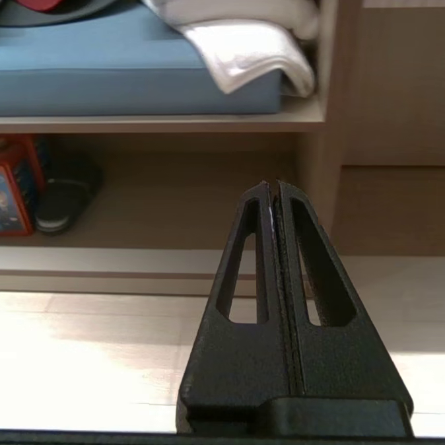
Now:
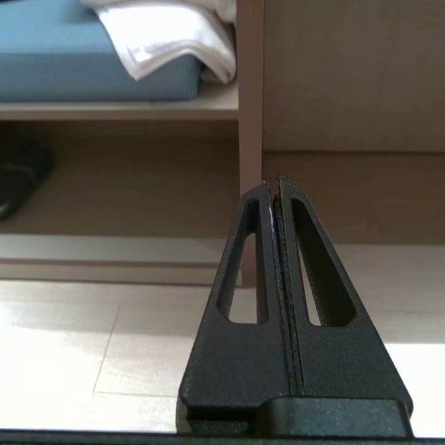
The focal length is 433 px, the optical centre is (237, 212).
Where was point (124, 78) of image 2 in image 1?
[214, 92]
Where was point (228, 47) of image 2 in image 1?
[306, 63]
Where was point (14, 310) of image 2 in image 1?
[76, 323]
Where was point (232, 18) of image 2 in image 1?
[312, 35]
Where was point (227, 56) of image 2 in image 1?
[307, 71]
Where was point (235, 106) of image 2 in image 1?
[319, 119]
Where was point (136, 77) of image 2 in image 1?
[227, 91]
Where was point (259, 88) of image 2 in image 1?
[347, 102]
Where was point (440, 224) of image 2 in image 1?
out of view
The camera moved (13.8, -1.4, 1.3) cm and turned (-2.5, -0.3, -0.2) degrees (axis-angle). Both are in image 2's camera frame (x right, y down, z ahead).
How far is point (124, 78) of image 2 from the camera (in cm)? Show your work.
In image 1: (214, 92)
Lens distortion: small
Corrected for the turn = (214, 92) rotated by (2.5, 0.3, 0.2) degrees = (216, 71)
Disparity in x = 216 - 124 = 92 px
Pixels from centre = 216 - 237 = -21 px
Depth = (focal length × move right - pixels from centre × move ahead) / disparity = (433 × 13.8 - (-21) × 1.3) / 92 = (5975.4 - (-27.3)) / 92 = 6002.7 / 92 = 65.2 cm
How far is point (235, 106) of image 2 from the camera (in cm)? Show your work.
In image 1: (319, 119)
Lens distortion: small
Corrected for the turn = (319, 119) rotated by (2.5, 0.3, 0.2) degrees = (323, 99)
Disparity in x = 323 - 235 = 88 px
Pixels from centre = 323 - 237 = 86 px
Depth = (focal length × move right - pixels from centre × move ahead) / disparity = (433 × 13.8 - 86 × 1.3) / 88 = (5975.4 - 111.8) / 88 = 5863.6 / 88 = 66.6 cm
